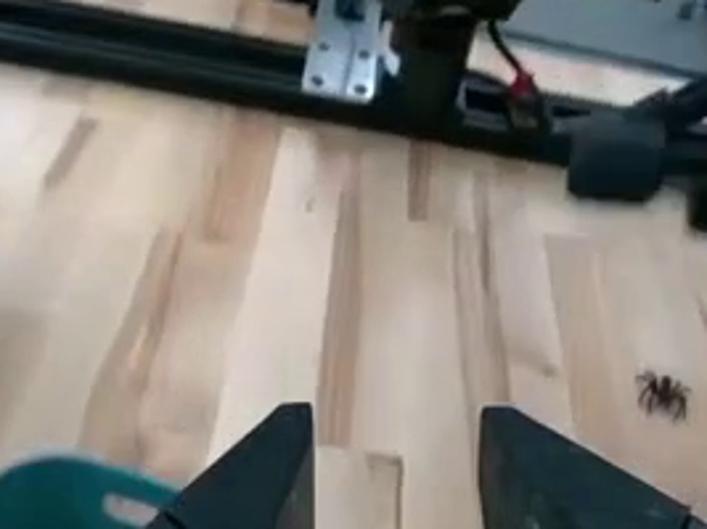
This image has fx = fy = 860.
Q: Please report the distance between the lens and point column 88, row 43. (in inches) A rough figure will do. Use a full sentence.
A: Relative to the camera, point column 88, row 43 sits at a depth of 23in.
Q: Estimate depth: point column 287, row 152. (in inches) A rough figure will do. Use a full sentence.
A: From where the picture was taken, point column 287, row 152 is about 22in away.
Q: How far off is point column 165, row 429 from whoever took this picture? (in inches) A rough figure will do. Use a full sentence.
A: The camera sees point column 165, row 429 at a depth of 15in.
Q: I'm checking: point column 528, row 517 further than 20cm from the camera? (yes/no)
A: no
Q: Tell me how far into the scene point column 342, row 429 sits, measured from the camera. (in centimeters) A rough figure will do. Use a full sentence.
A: Point column 342, row 429 has a depth from the camera of 40cm.
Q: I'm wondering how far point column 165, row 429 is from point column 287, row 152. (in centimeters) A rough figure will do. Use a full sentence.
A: In the real scene, point column 287, row 152 and point column 165, row 429 are separated by 24cm, point to point.
